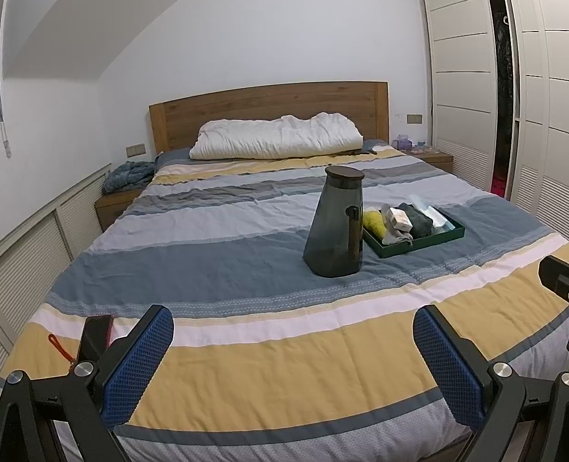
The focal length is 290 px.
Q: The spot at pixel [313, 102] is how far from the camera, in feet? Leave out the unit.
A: 6.7
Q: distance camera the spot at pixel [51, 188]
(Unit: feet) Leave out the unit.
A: 4.1
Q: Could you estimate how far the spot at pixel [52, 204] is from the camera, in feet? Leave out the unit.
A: 4.1
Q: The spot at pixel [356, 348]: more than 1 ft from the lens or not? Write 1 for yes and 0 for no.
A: 1
